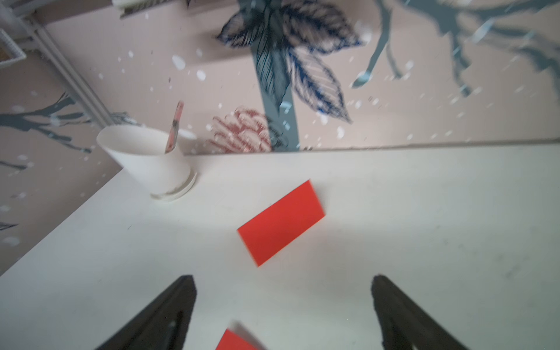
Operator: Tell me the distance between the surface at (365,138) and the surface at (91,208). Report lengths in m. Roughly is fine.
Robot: 0.76 m
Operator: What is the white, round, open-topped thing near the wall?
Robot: It looks like a white cup or small plant pot sitting on a saucer-like base.
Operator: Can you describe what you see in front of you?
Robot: I'm looking at a white surface against a pinkish wall decorated with painted branches, leaves and coral-like shapes. A flat red rectangular object lies near the middle, with part of another red one at the bottom edge, and a white cup-like pot stands at the back left. Two dark, blurry gripper fingers show at the bottom of the view.
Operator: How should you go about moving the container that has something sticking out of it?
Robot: I should grip it gently by its sides and keep it upright so that the base and whatever is inside stay in place.
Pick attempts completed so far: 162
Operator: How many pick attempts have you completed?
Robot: I have completed 162 pick attempts so far.
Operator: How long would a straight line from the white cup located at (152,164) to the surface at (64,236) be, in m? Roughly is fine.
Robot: 0.31 m
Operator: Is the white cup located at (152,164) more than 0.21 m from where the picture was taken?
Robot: yes
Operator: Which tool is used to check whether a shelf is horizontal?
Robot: A spirit level.
